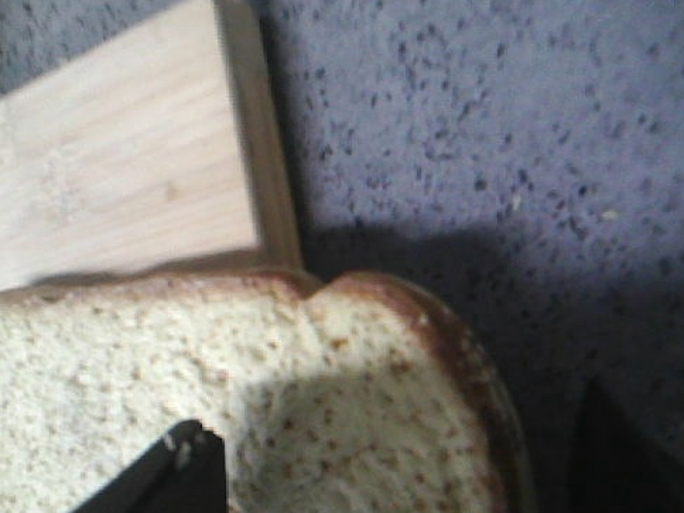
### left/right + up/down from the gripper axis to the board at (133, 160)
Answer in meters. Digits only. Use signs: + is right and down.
[-0.063, -0.037]

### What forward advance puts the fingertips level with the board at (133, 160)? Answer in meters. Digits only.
0.072

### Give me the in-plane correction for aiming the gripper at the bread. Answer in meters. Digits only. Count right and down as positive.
[-0.003, 0.008]

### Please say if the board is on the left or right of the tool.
left

